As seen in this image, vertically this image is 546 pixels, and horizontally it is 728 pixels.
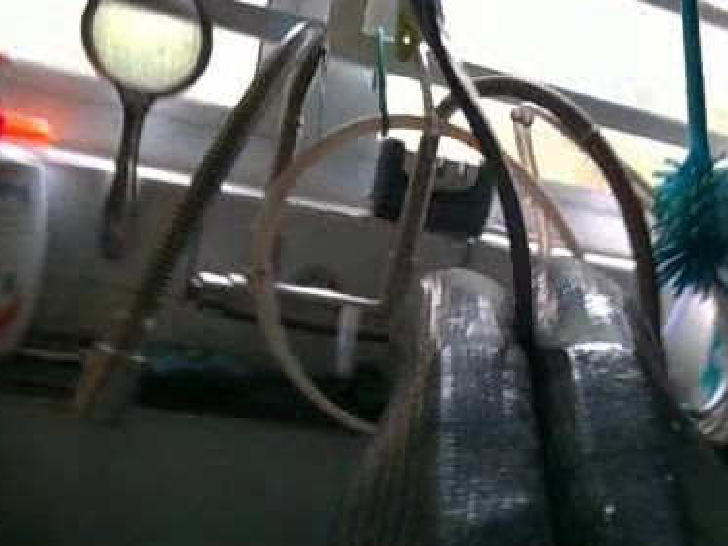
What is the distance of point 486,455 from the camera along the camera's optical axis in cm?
6.1

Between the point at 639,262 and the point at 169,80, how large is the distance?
0.333m

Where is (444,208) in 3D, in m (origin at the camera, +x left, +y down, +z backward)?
(-0.062, -0.050, -0.581)

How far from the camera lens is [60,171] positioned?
20.98 inches

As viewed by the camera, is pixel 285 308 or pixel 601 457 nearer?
pixel 601 457

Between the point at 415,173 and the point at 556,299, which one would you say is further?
the point at 415,173

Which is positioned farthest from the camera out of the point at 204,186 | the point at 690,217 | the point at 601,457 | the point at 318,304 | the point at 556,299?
the point at 318,304

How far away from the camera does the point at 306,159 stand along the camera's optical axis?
0.503 meters

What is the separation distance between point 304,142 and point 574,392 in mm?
462

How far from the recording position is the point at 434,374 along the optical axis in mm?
69

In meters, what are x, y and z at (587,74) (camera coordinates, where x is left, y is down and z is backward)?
(-0.186, -0.165, -0.616)

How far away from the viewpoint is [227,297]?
1.672ft

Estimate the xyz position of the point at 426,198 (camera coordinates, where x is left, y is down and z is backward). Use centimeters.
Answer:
(-4.5, -5.2, -53.3)

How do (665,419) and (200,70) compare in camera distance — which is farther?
(200,70)

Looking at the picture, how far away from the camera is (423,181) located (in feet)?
1.738

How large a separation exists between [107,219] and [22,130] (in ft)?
0.267

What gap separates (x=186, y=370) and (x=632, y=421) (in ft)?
1.532

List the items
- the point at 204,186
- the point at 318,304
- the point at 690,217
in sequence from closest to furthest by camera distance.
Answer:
the point at 204,186 < the point at 690,217 < the point at 318,304

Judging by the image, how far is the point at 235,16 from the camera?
1.795 ft

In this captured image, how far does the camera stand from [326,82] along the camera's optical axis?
52.2 centimetres

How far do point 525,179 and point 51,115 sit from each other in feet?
1.077

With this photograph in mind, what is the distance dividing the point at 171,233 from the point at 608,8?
0.436 meters

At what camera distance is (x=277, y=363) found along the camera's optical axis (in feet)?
1.743
